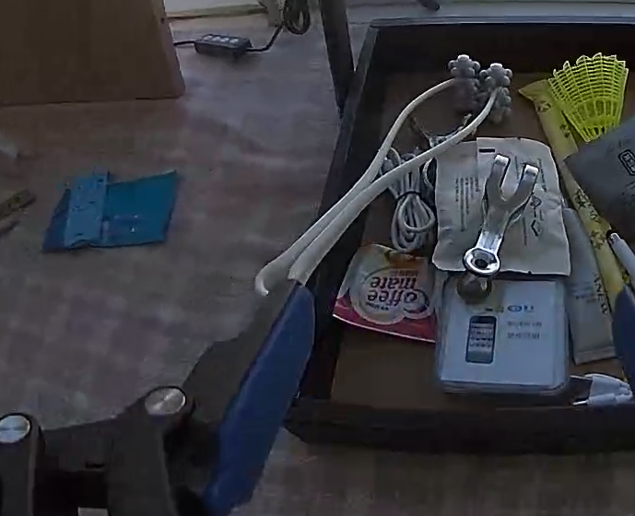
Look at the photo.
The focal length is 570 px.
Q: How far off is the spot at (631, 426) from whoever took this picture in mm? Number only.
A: 221
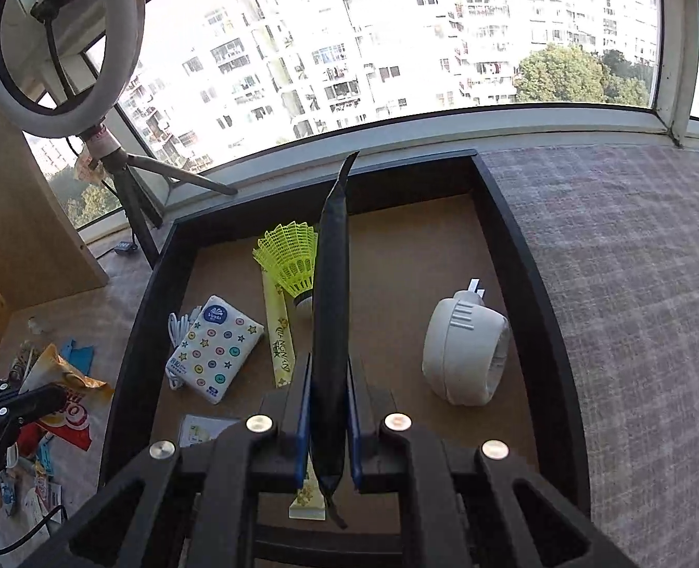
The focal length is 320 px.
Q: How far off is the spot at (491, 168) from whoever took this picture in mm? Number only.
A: 324
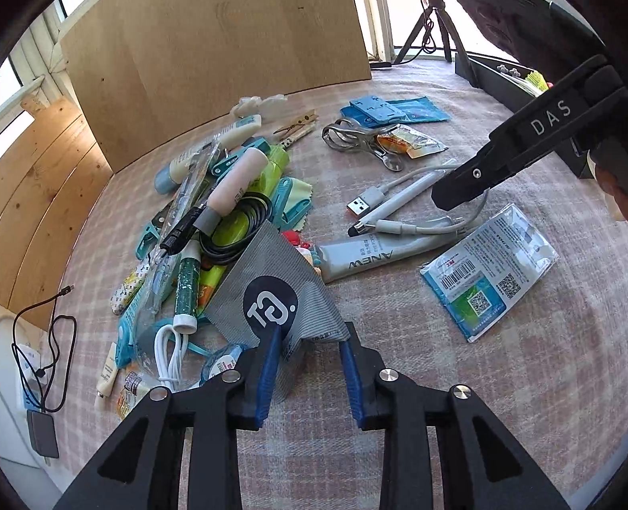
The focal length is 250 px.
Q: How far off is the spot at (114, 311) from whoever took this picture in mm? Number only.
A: 169
